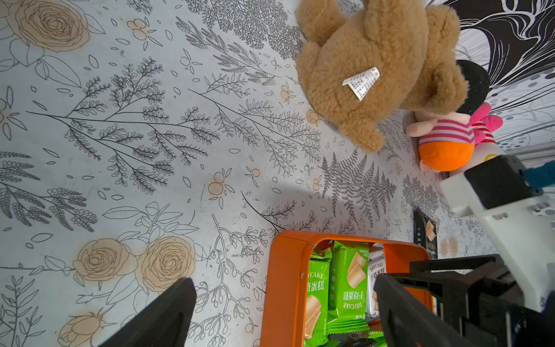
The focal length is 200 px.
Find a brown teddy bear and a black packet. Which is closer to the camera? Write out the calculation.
Brown teddy bear: at (380, 39), depth: about 17.2 cm
Black packet: at (423, 222), depth: about 32.0 cm
Compare the depths: 17.2 < 32.0
Closer to the camera: brown teddy bear
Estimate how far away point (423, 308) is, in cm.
6.6
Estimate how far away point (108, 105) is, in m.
0.148
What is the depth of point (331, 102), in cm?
20.9
